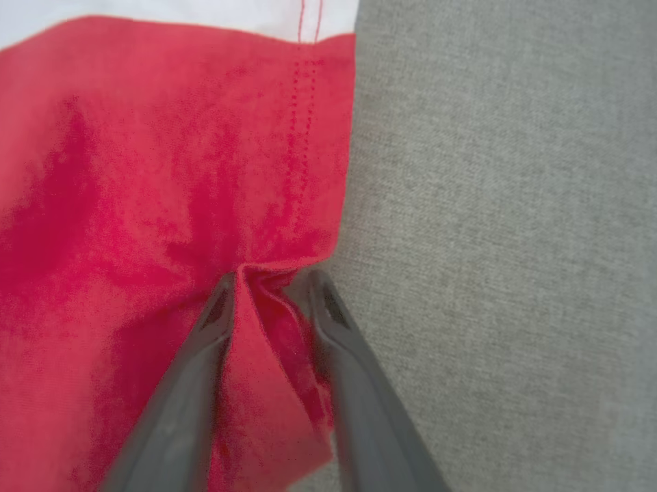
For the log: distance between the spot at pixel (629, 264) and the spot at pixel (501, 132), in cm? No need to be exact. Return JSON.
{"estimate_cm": 6}
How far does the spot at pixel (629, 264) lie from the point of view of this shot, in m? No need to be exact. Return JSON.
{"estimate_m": 0.12}
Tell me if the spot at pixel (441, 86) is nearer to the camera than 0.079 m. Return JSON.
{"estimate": false}
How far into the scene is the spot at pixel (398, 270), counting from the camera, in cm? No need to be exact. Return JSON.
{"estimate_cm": 11}
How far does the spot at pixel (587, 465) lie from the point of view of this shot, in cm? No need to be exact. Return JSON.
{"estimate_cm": 11}
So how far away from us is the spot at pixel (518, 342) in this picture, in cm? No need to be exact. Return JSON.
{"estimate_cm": 11}
